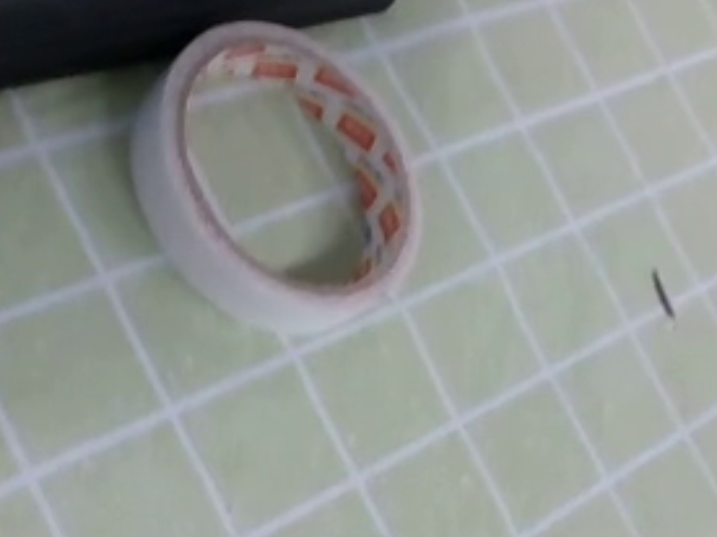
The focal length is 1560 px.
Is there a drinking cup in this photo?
no, there isn't one

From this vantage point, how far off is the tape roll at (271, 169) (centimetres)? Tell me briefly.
Close to 47.5 cm.

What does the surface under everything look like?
It is a pale green surface with a grid of white lines.

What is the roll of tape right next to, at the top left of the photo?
a black object

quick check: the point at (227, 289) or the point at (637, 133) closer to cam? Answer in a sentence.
The point at (227, 289) is closer.

